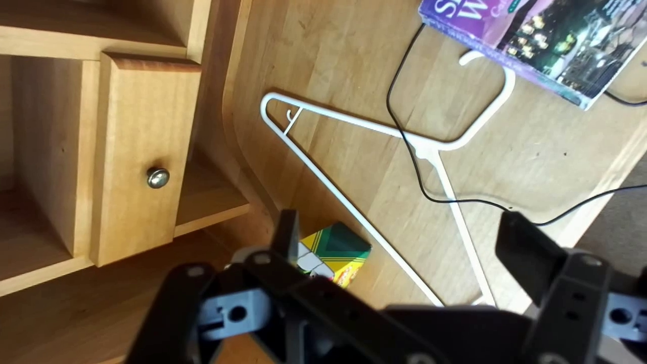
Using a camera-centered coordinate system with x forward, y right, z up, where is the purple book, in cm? (29.5, 19.2, 11.2)
